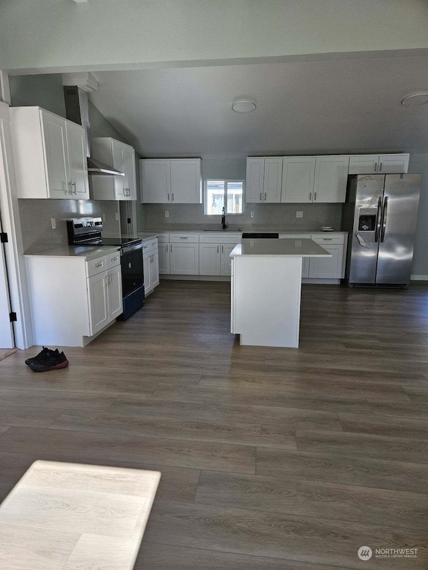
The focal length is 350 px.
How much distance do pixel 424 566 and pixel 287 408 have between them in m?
1.08

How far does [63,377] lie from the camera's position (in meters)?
2.71

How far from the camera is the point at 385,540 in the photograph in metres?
1.37

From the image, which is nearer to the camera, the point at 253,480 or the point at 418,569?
the point at 418,569

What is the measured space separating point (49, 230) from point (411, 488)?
11.7ft

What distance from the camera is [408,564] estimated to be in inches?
50.7

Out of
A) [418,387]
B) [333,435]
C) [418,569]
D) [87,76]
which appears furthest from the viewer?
[87,76]

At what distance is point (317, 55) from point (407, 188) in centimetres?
361

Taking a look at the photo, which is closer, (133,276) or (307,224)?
(133,276)

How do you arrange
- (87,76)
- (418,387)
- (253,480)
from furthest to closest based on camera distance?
(87,76)
(418,387)
(253,480)

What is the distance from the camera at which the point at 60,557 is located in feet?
4.27

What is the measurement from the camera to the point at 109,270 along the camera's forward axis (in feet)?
11.9

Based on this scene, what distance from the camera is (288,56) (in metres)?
2.50

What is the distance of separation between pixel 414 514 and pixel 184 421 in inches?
48.4

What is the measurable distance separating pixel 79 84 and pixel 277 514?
429cm

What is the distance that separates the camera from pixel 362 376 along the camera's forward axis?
9.00ft

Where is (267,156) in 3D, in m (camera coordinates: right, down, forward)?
(0.92, -2.21, 6.04)

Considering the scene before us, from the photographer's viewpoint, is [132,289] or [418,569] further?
[132,289]

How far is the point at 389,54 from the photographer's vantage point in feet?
8.04

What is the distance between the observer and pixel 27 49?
9.11 feet

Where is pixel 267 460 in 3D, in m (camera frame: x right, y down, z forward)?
(0.27, 0.90, 1.82)

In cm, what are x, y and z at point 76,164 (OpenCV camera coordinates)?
(-139, -122, 357)

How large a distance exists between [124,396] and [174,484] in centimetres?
91
